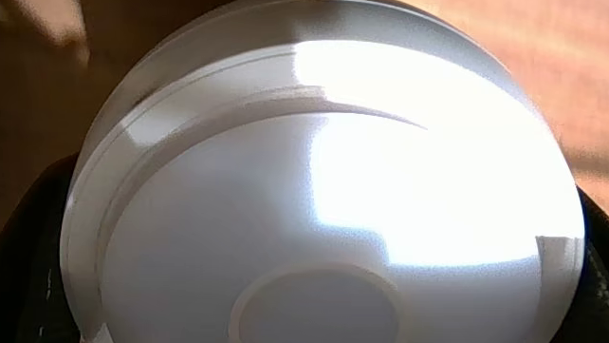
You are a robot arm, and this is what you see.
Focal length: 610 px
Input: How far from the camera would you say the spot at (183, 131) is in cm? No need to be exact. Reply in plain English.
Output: Roughly 7 cm from the viewpoint.
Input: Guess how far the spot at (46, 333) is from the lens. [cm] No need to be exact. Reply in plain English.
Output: 7 cm, roughly.
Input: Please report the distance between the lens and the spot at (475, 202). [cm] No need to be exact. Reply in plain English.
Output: I'd estimate 8 cm.
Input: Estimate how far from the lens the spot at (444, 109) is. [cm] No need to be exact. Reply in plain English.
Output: Approximately 8 cm.
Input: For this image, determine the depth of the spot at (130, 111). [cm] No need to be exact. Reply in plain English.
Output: About 8 cm.
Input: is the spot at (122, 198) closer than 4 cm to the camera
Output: No.
